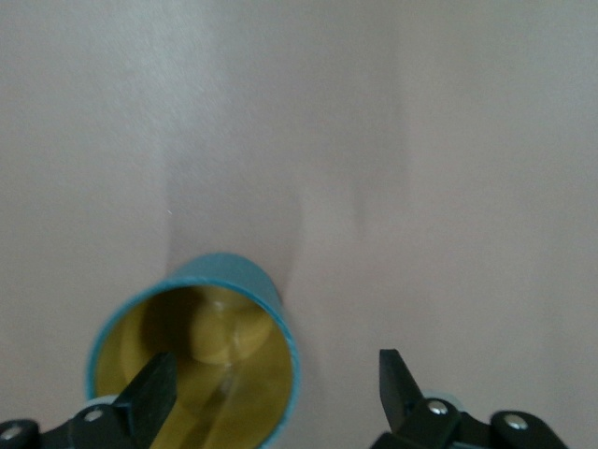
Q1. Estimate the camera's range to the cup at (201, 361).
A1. 22.8 centimetres.

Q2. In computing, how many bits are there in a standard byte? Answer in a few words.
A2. Eight bits

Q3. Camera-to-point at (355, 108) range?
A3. 23.8 centimetres.

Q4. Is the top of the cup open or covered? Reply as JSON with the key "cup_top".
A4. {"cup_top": "open"}

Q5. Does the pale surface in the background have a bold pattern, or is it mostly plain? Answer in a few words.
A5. Mostly plain

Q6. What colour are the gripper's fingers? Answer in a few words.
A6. Black

